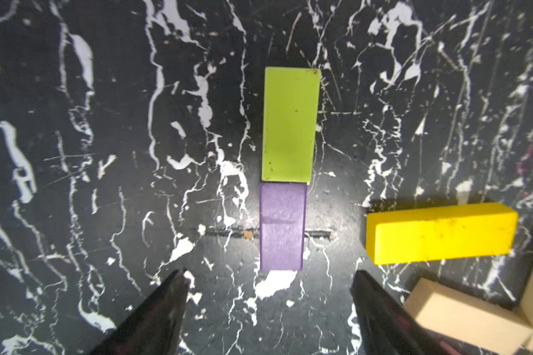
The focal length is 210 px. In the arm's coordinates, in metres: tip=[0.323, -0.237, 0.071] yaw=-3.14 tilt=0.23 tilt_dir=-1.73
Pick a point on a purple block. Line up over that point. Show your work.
Purple block: at (283, 225)
Spot straight below the gripper: (270, 229)
Error right in the picture: about 0.008 m
Error up in the picture: about 0.003 m
Picture right, in the arm's axes = (cos(yaw), sin(yaw)) = (cos(-3.14), sin(-3.14)) = (-1.000, -0.002)
Picture up, in the arm's axes = (-sin(yaw), cos(yaw)) = (0.002, -1.000)
Move = error right * picture right + error up * picture up = 0.008 * (-1.000, -0.002) + 0.003 * (0.002, -1.000) = (-0.008, -0.003) m
Goal = tip + move = (0.323, -0.237) + (-0.008, -0.003) = (0.315, -0.240) m
Distance to move = sqrt((-0.008)^2 + (-0.003)^2) = 0.009 m
Lined up to begin with (within 0.02 m)? 0.009 < 0.02, so yes
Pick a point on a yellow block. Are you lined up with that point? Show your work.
Yellow block: at (440, 233)
Spot straight below the gripper: (270, 229)
Error right in the picture: about 0.110 m
Error up in the picture: about -0.004 m
Picture right, in the arm's axes = (cos(yaw), sin(yaw)) = (cos(-3.14), sin(-3.14)) = (-1.000, -0.002)
Picture up, in the arm's axes = (-sin(yaw), cos(yaw)) = (0.002, -1.000)
Move = error right * picture right + error up * picture up = 0.110 * (-1.000, -0.002) + (-0.004) * (0.002, -1.000) = (-0.110, 0.004) m
Goal = tip + move = (0.323, -0.237) + (-0.110, 0.004) = (0.213, -0.233) m
Distance to move = sqrt((-0.110)^2 + 0.004^2) = 0.110 m
Lined up (within 0.02 m)? 0.110 >= 0.02, so no
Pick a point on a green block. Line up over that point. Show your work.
Green block: at (289, 124)
Spot straight below the gripper: (270, 229)
Error right in the picture: about 0.011 m
Error up in the picture: about 0.062 m
Picture right, in the arm's axes = (cos(yaw), sin(yaw)) = (cos(-3.14), sin(-3.14)) = (-1.000, -0.002)
Picture up, in the arm's axes = (-sin(yaw), cos(yaw)) = (0.002, -1.000)
Move = error right * picture right + error up * picture up = 0.011 * (-1.000, -0.002) + 0.062 * (0.002, -1.000) = (-0.011, -0.062) m
Goal = tip + move = (0.323, -0.237) + (-0.011, -0.062) = (0.312, -0.299) m
Distance to move = sqrt((-0.011)^2 + (-0.062)^2) = 0.063 m
Lined up to begin with (within 0.02 m)? 0.063 >= 0.02, so no
